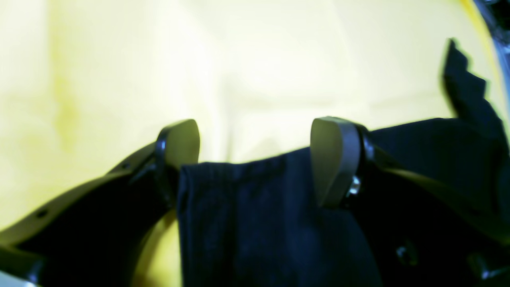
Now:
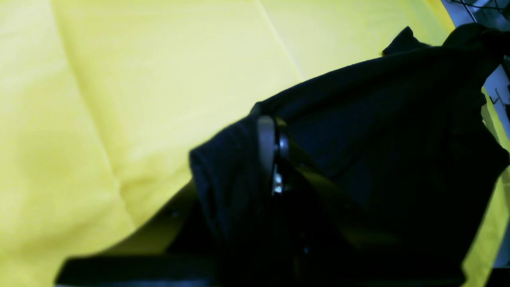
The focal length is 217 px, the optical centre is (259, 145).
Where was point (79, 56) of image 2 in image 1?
out of view
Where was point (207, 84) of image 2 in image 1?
out of view
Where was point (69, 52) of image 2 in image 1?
out of view
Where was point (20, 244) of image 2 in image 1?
out of view
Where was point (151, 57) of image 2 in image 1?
out of view
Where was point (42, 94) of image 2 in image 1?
out of view
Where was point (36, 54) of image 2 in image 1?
out of view
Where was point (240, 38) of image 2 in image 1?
out of view
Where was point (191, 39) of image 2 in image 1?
out of view
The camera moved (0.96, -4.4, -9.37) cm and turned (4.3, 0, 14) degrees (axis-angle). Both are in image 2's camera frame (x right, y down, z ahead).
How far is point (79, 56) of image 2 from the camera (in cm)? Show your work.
Match in image 1: out of view, so can't triangulate
Estimated depth ≈ 17.1 cm
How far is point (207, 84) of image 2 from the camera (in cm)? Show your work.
Match in image 1: out of view, so can't triangulate
Estimated depth ≈ 21.2 cm
